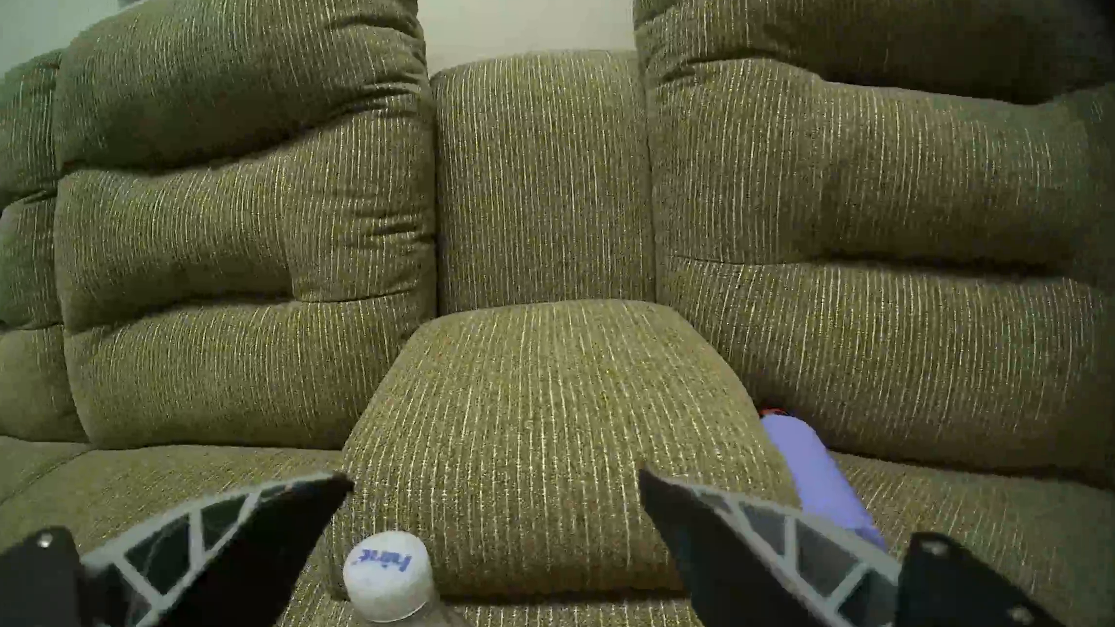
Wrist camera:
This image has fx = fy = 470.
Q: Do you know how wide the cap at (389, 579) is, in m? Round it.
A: about 0.03 m
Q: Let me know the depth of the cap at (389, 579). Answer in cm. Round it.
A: about 17 cm
